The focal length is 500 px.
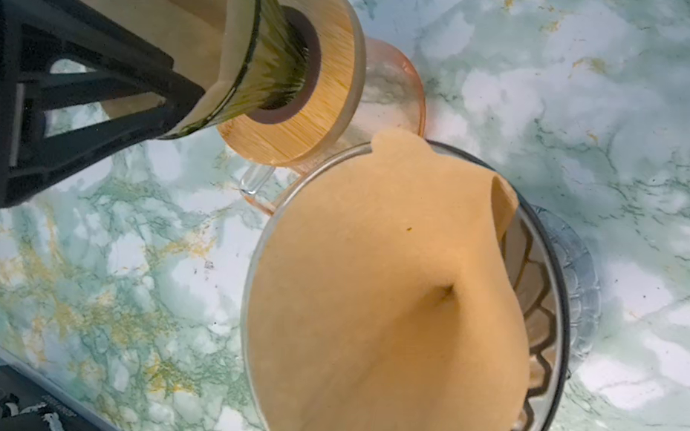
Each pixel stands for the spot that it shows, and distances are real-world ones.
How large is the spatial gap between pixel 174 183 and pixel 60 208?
0.15 m

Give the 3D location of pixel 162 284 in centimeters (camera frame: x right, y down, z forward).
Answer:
(-14.7, 5.6, 48.6)

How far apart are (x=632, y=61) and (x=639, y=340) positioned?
15.6cm

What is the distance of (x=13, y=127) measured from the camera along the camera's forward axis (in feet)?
0.61

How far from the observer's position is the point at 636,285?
0.26 meters

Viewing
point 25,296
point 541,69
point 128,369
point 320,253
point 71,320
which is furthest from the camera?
point 25,296

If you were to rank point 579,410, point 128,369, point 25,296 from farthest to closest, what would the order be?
1. point 25,296
2. point 128,369
3. point 579,410

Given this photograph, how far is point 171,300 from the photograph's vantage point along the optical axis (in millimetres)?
477

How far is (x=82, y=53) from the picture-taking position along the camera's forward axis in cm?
20.1

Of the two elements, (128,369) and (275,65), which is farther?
(128,369)

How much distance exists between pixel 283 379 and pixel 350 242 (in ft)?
0.15

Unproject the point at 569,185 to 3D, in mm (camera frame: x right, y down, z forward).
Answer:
(138, -17, 282)

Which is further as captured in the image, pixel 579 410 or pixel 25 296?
pixel 25 296

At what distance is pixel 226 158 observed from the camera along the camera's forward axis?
452mm

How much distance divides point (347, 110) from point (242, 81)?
0.06m

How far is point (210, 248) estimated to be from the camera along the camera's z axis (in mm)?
456

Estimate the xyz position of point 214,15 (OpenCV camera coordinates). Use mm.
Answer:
(-60, -94, 279)

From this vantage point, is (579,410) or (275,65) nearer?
(275,65)

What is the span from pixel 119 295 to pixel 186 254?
0.09m

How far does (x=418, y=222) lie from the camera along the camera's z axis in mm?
162

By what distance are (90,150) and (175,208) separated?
267 millimetres

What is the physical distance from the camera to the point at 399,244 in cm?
18.2

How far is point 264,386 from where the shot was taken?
0.560ft
